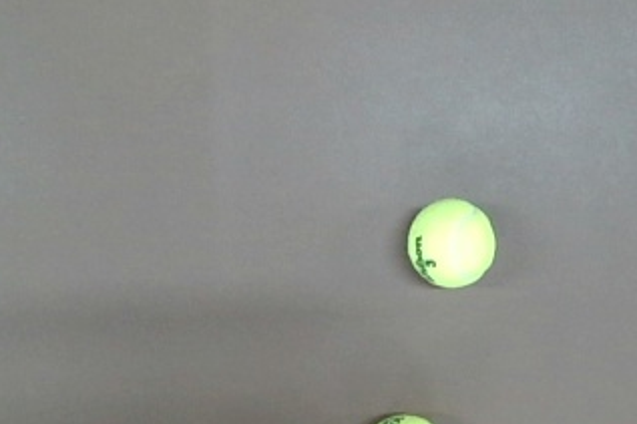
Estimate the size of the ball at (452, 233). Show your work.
Real size ≈ 6.5 cm
Edges: (452, 199), (452, 286)
Size in pixels = 286 - 199 = 87 px
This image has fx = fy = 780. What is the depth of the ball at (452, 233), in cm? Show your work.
Distance = focal length · real size / size in pixels = 780 · 6.5 / 87 = 58.3 cm
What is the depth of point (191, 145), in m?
0.615
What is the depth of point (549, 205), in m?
0.628
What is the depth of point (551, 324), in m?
0.645
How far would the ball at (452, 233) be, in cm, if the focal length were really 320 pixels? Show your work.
Distance = focal length · real size / size in pixels = 320 · 6.5 / 87 = 23.9 cm
